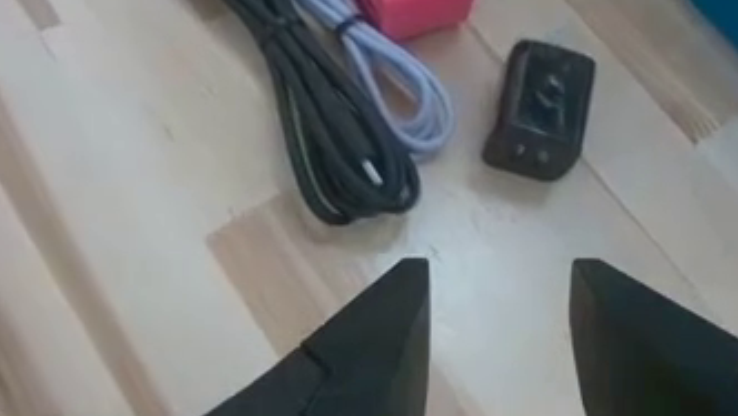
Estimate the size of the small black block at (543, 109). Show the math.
Physical size ≈ 4.8 cm
Endpoints: (525, 177), (560, 48)
Size in pixels = √((560 - 525)² + (177 - 48)²) = 134 px
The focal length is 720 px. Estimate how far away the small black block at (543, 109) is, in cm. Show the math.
Distance = focal length × physical size / size in pixels = 720 × 4.8 / 134 = 25.8 cm
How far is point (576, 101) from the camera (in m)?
0.25
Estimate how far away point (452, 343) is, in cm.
24.0
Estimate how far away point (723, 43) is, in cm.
31.6
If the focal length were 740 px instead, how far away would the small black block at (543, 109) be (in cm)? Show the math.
Distance = focal length × physical size / size in pixels = 740 × 4.8 / 134 = 26.5 cm
